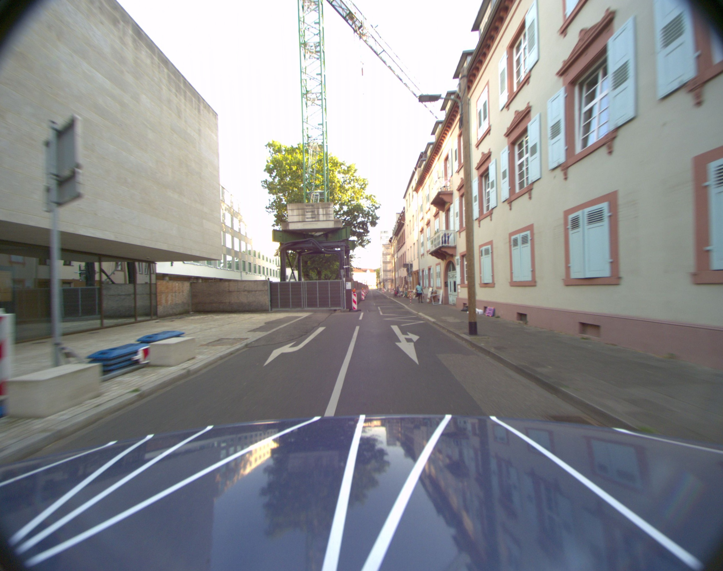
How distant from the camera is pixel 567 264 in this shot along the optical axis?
6.60m

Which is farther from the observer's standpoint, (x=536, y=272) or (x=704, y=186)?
(x=536, y=272)

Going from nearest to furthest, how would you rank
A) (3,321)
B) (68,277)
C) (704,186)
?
(704,186) → (3,321) → (68,277)

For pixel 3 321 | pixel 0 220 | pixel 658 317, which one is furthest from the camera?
pixel 3 321

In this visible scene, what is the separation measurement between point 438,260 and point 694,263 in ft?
45.7

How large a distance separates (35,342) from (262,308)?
925 centimetres

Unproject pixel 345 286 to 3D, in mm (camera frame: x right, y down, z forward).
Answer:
(-1118, -116, 16117)

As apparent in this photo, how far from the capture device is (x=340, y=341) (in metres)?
7.85

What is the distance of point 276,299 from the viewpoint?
16.4 m

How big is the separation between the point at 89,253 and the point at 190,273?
20.7 m

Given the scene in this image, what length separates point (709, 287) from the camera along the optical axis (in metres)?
3.82

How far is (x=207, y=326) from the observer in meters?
11.3

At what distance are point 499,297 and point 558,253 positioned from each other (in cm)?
351

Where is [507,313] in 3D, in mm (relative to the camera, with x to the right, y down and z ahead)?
(5438, 962, 9565)

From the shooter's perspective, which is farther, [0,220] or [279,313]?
[279,313]

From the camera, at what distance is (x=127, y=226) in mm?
8010

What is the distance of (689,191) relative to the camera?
4.03m

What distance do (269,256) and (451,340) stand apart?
58106 mm

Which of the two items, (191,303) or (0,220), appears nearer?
(0,220)

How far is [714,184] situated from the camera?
3732mm

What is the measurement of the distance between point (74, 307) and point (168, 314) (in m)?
6.45

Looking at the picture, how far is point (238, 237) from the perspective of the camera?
41.3 meters

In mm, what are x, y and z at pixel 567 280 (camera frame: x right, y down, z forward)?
(5337, -197, 6624)
